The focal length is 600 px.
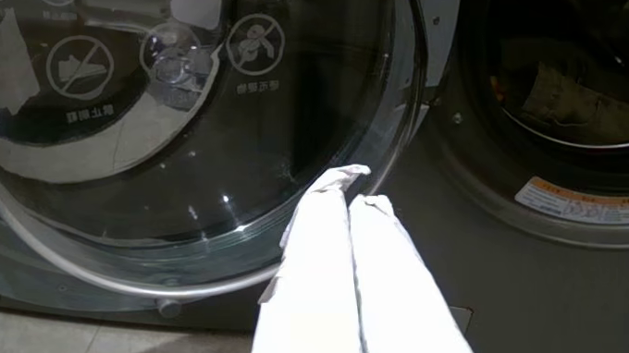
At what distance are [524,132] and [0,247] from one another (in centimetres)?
60.2

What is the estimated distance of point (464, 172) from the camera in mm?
769

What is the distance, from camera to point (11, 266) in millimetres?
520

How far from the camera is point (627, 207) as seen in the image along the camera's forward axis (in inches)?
30.74

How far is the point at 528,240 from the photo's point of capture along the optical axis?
788mm

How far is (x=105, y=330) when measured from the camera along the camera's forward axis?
3.178ft

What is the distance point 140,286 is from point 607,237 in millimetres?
601

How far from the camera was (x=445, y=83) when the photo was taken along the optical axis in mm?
714

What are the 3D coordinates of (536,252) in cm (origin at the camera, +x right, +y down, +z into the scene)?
(28.9, 10.1, 79.8)

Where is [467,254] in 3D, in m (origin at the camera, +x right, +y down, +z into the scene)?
(0.203, 0.106, 0.812)

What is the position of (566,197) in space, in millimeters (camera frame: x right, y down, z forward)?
(321, 28, 785)

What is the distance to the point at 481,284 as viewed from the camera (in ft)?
2.750

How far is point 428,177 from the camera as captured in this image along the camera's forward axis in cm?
75.3

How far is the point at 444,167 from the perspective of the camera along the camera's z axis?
0.750 meters
